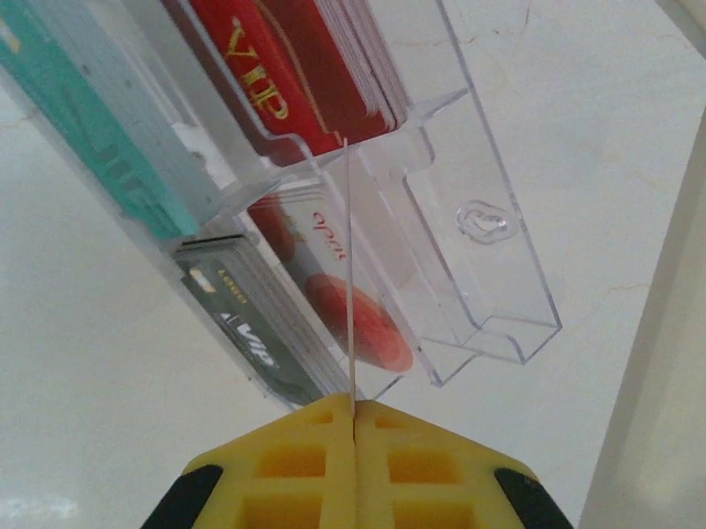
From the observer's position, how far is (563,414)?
35.8 cm

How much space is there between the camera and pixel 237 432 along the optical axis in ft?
0.695

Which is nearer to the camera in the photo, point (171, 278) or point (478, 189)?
point (171, 278)

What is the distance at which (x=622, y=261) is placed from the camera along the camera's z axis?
0.363 metres

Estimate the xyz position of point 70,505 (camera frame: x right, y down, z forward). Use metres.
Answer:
(-0.118, 0.101, 0.180)

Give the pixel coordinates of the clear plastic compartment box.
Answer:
[485, 241]

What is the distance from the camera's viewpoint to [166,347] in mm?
188

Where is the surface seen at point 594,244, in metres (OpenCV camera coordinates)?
(0.191, -0.016, 0.338)

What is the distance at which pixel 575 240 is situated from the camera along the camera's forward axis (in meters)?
0.325

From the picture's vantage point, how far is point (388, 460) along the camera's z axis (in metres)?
0.068

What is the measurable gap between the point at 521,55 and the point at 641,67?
0.445 ft

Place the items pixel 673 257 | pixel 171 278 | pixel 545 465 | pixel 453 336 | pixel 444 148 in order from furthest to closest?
pixel 673 257 > pixel 545 465 > pixel 453 336 > pixel 444 148 > pixel 171 278

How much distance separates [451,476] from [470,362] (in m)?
0.234

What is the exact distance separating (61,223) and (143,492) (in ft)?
0.406

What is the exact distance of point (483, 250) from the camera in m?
0.277

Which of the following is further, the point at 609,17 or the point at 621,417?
the point at 621,417

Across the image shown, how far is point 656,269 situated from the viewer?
0.395 m

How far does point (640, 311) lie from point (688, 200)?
11.4cm
